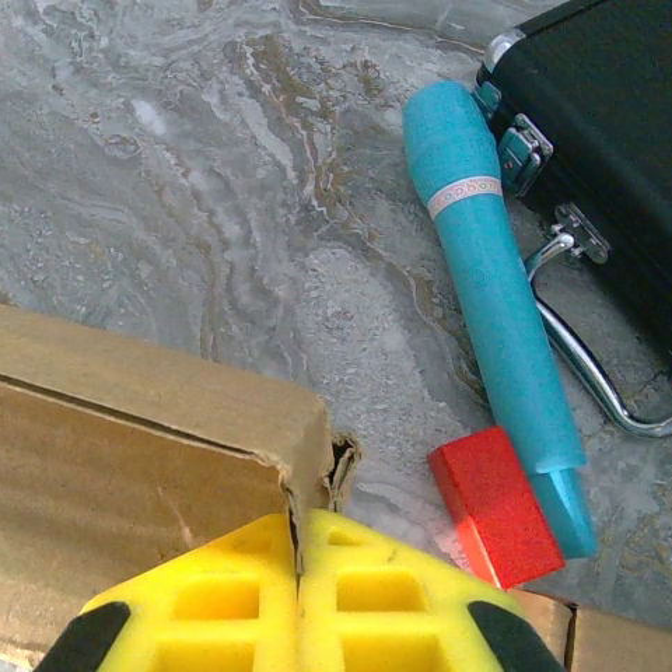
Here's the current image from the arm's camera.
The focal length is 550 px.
Width across the red block, please.
[a] 2.2 centimeters [b] 3.6 centimeters
Answer:
b
How far away from the viewer does the teal tube sit?
[a] 49.3 centimeters [b] 25.2 centimeters
Answer:
b
